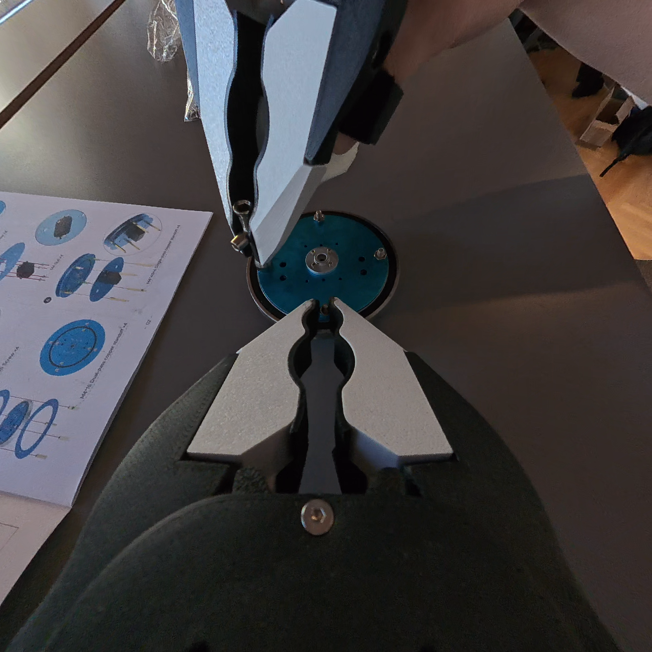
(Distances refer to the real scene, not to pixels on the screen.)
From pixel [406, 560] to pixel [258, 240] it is 5 in.
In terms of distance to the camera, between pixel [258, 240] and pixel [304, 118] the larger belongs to pixel [258, 240].
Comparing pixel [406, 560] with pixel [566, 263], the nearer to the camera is pixel [406, 560].
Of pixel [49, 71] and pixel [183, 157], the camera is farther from pixel [49, 71].
